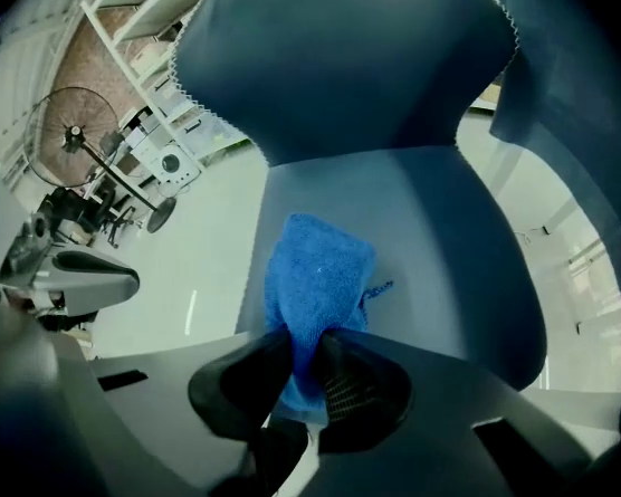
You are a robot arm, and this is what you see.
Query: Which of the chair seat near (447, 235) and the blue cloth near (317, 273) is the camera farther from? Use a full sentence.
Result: For the chair seat near (447, 235) versus the blue cloth near (317, 273), the deeper object is the chair seat.
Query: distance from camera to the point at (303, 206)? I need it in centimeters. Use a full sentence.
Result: From the viewpoint of this photo, the point at (303, 206) is 25.2 cm away.
